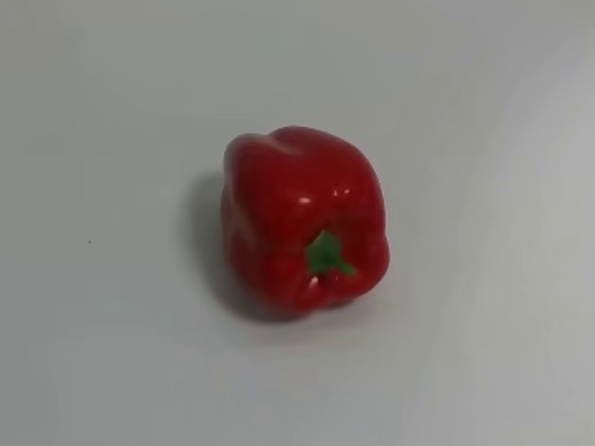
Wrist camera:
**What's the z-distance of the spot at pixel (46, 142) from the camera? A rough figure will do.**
51 centimeters

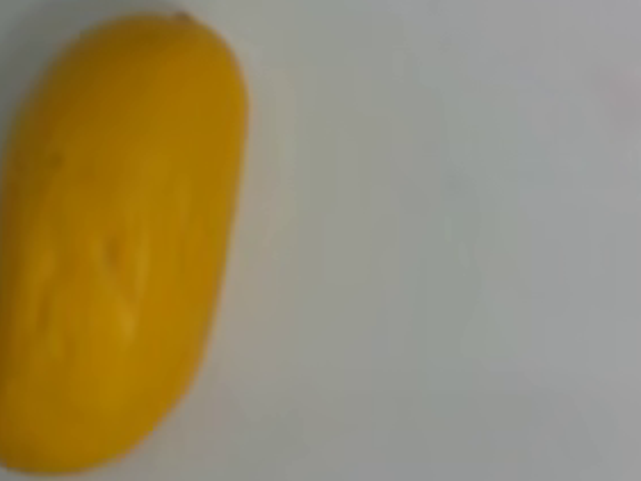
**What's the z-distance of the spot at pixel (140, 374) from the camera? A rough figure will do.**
29 centimeters

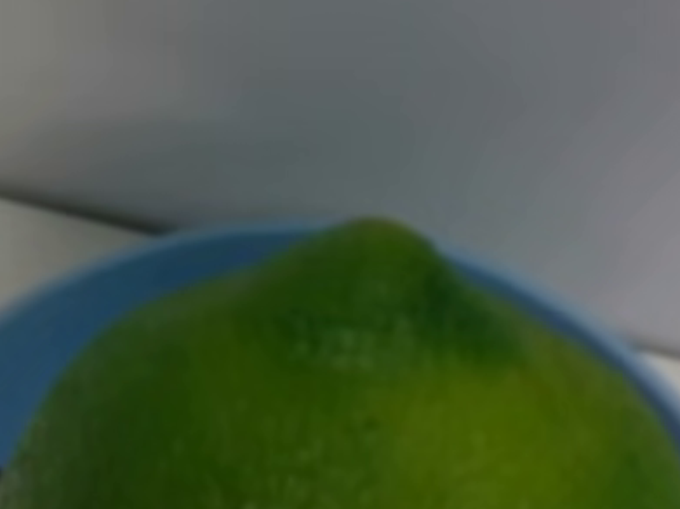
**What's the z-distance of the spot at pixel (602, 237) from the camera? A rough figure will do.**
22 centimeters

